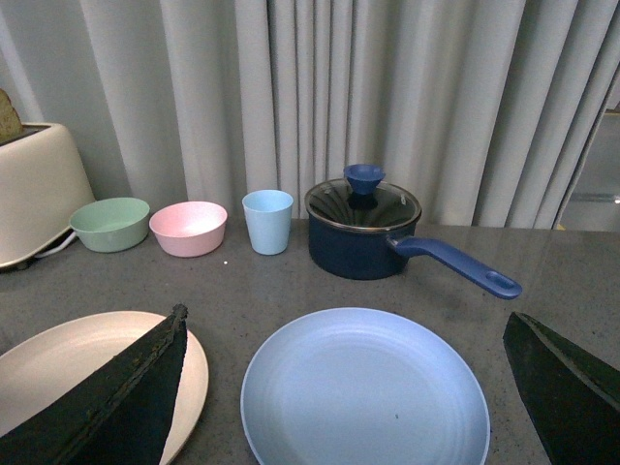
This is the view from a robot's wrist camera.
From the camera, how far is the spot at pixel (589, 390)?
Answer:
~7 centimetres
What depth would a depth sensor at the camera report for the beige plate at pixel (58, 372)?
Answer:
~39 centimetres
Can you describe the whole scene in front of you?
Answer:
Two plates, one light blue and one pale beige, lie near the front of a dark grey surface, with the dark fingers of your gripper reaching in at the lower left and right. Behind them stand a green bowl, a pink bowl, a light blue cup and a dark blue pot with a glass lid and a long handle. A cream toaster with bread in it is partly visible at the left edge, and pale grey curtains hang in the background.
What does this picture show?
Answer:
It shows a dark grey surface with two plates, a few small pastel containers, a dark blue lidded pot and part of a toaster, in front of a pale grey curtain.
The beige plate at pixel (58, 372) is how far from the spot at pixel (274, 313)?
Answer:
~24 centimetres
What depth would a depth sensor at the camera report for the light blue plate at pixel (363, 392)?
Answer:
~38 centimetres
